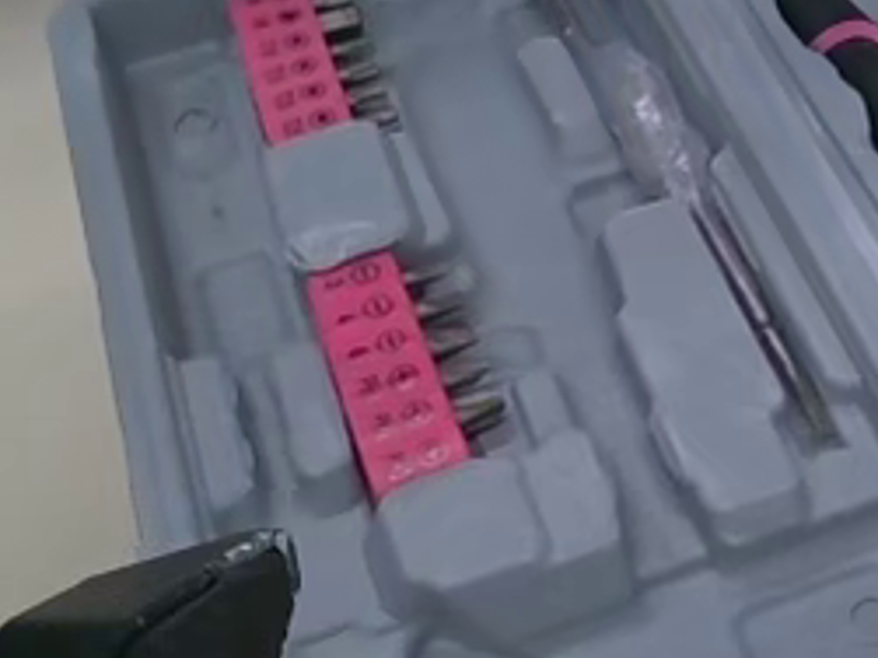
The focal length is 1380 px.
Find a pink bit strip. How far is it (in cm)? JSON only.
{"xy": [386, 372], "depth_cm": 21.8}
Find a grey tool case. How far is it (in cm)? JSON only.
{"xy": [666, 617], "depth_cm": 20.1}
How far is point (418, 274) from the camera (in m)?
0.234
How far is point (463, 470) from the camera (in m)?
0.207
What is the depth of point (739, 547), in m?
0.203
